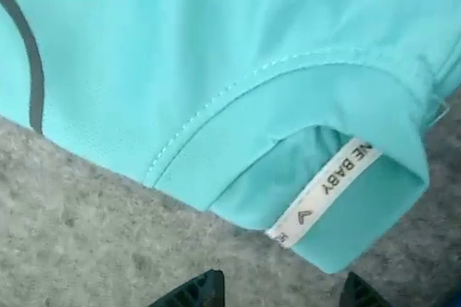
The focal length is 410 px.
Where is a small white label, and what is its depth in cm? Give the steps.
Position in the image: (323, 193)
Edge pixels: (310, 181), (333, 202)
Size in the image = sqrt((333 - 310)^2 + (202 - 181)^2) = 31 px
Actual size: about 1.1 cm
Depth = focal length * actual size / size in the image = 410 * 1.1 / 31 = 14.5 cm
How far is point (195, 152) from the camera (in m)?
0.147
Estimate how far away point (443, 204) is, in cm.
16.0
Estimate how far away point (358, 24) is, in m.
0.128
